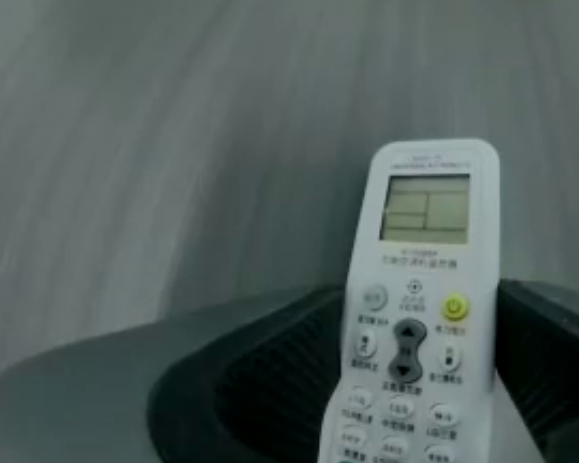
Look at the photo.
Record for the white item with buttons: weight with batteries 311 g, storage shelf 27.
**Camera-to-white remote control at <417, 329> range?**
9.4 cm

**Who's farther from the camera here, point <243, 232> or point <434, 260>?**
Point <243, 232>

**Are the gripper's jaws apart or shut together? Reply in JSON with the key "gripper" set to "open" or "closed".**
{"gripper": "open"}

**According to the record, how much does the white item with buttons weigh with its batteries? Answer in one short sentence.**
It weighs 311 g with its batteries.

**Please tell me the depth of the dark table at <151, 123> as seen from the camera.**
14.3 cm

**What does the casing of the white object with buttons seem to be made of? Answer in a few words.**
Hard plastic

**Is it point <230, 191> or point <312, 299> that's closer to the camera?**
Point <312, 299>

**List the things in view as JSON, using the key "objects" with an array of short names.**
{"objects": ["remote control", "gripper", "grey surface"]}

